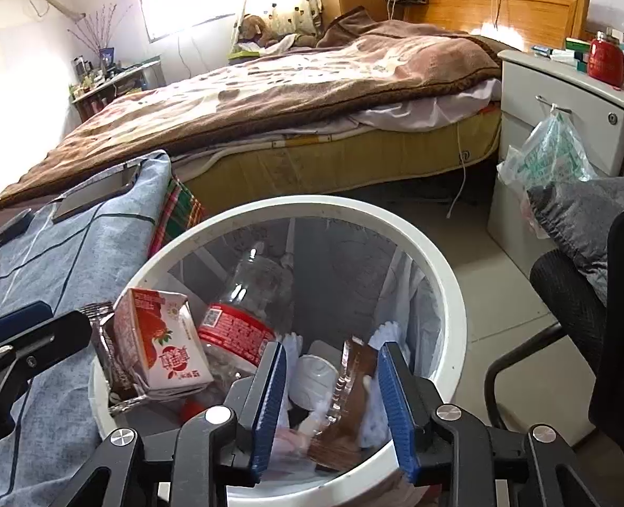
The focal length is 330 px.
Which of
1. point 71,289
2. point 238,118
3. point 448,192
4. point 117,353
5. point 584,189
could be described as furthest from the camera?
point 448,192

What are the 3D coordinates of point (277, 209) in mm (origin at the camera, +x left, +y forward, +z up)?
(29, 274, 38)

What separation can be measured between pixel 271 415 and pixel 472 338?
0.728 meters

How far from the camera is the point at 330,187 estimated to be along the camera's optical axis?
2.626 feet

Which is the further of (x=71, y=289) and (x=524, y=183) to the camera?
(x=524, y=183)

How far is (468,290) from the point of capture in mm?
785

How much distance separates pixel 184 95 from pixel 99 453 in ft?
4.871

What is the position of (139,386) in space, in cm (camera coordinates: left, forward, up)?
(10.1, 15.9, -7.5)

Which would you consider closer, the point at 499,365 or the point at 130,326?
the point at 130,326

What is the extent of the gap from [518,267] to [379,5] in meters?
1.815

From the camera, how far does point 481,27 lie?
102.2 cm

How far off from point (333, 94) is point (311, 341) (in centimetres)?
62.8

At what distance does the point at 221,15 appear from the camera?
2.107 m

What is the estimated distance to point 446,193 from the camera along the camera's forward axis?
96.7cm

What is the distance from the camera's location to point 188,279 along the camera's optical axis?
0.879 feet

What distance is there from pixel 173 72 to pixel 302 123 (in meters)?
2.382

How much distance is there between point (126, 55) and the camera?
212.6 cm

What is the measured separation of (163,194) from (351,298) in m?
0.268

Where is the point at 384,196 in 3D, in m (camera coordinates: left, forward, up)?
(-0.235, 1.036, 0.187)

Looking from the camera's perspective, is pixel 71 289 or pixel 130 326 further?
pixel 71 289

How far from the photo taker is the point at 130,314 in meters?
0.180

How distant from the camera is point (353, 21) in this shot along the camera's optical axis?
65.23 inches

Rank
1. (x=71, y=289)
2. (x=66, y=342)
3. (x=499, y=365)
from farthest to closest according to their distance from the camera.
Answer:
(x=499, y=365) → (x=71, y=289) → (x=66, y=342)
